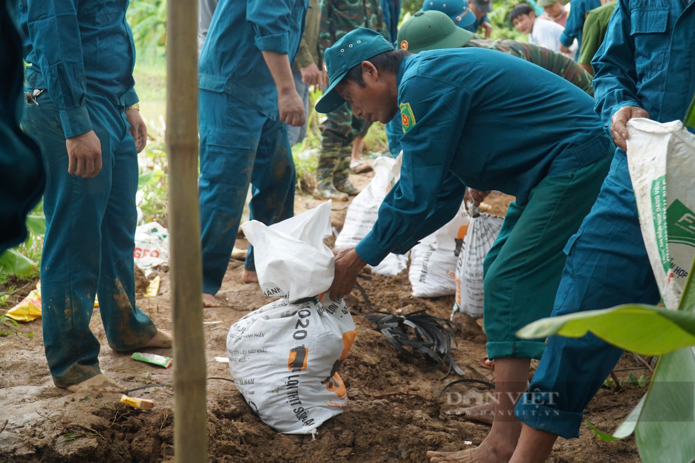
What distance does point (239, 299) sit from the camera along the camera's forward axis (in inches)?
141

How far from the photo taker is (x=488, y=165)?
2.21 m

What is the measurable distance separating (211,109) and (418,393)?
1.84 metres

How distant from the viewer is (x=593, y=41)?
14.9 feet

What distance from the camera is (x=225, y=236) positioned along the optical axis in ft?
11.1

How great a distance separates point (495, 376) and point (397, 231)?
645 millimetres

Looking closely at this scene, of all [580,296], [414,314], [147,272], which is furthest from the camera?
[147,272]

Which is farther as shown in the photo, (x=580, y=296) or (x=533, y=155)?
(x=533, y=155)

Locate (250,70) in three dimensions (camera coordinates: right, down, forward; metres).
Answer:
(-0.53, -0.87, 3.27)

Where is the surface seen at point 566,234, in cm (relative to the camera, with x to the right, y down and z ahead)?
(78, 1, 215)

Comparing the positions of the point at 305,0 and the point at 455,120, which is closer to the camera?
the point at 455,120

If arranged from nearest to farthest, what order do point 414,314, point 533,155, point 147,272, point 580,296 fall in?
point 580,296 < point 533,155 < point 414,314 < point 147,272

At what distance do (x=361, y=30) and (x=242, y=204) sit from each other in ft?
4.33

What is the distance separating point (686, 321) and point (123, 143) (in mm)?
2206

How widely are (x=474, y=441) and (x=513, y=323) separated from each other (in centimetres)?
56

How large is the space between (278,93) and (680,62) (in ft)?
6.70

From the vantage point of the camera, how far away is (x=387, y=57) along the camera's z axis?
91.6 inches

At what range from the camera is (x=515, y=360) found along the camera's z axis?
2154 millimetres

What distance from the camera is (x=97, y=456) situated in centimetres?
196

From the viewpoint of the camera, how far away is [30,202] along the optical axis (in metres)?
1.20

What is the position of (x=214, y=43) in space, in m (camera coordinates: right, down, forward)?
(-0.72, -1.01, 3.26)

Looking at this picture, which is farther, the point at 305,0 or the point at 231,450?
the point at 305,0

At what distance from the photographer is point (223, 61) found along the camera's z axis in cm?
325
